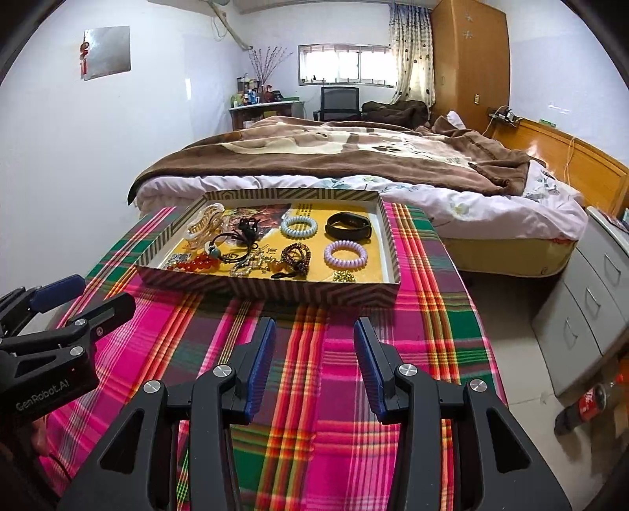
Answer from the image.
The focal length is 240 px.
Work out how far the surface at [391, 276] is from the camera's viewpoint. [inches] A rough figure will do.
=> 10in
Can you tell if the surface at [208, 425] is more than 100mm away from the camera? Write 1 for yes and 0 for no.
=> 0
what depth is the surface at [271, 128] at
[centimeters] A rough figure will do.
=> 115cm
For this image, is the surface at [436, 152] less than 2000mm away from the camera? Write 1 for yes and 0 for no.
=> 1
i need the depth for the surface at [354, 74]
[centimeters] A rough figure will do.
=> 214cm
